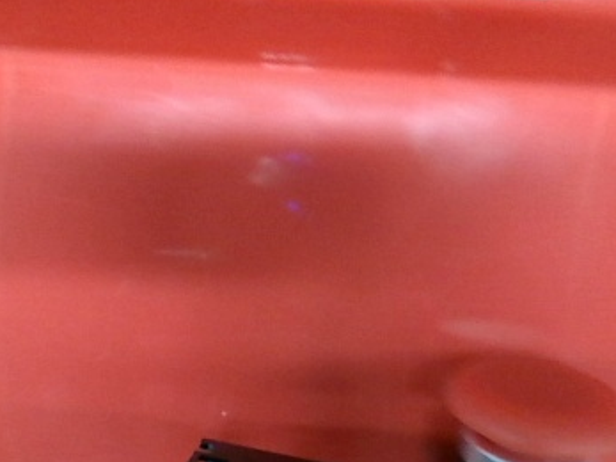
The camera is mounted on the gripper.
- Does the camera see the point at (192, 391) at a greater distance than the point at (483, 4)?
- Yes
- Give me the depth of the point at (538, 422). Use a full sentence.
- From the viewpoint of this photo, the point at (538, 422) is 0.145 metres away.
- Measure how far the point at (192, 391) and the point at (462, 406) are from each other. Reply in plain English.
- Straight-line distance, the point at (192, 391) to the point at (462, 406): 0.063 metres.
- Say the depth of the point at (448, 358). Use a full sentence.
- The point at (448, 358) lies at roughly 0.162 metres from the camera.
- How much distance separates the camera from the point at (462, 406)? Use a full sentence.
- The point at (462, 406) has a depth from the camera of 0.148 metres.
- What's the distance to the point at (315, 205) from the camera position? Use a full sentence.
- Seen from the camera, the point at (315, 205) lies at a depth of 0.157 metres.
